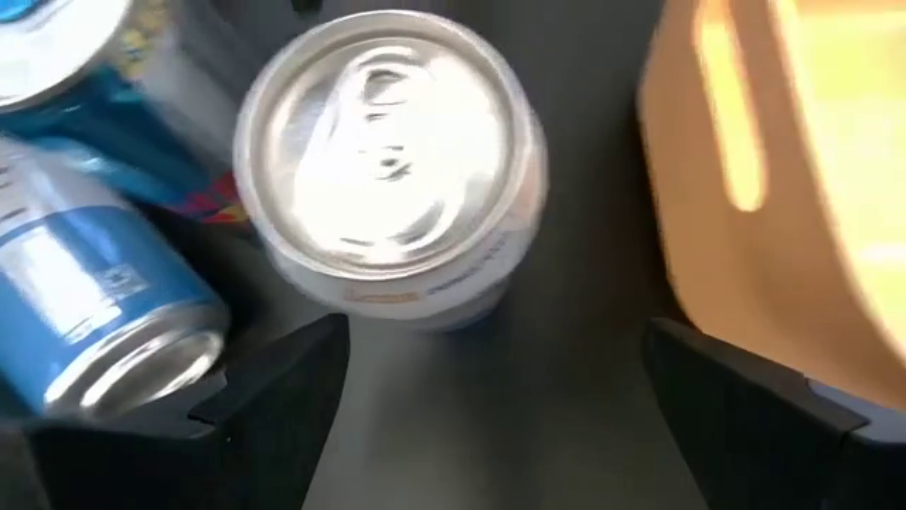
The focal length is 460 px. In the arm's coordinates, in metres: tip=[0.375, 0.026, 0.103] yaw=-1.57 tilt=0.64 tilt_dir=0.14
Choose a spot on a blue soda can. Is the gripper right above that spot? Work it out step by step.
Blue soda can: pixel (115, 320)
Where the gripper would land: (504, 362)
Offset right in the image ≈ -0.124 m
Offset up in the image ≈ 0.010 m
Image right, in the arm's axes = (cos(yaw), sin(yaw)) = (cos(-1.57), sin(-1.57)) = (0.001, -1.000)
Image up, in the arm's axes = (-sin(yaw), cos(yaw)) = (1.000, 0.001)
Move = offset right · image right + offset up · image up = -0.124 · (0.001, -1.000) + 0.010 · (1.000, 0.001) = (0.010, 0.124) m
Goal = tip + move = (0.375, 0.026) + (0.010, 0.124) = (0.385, 0.150) m
Distance to move = √(0.010² + 0.124²) = 0.124 m
Lined up (within 0.02 m)? 0.124 ≥ 0.02, so no
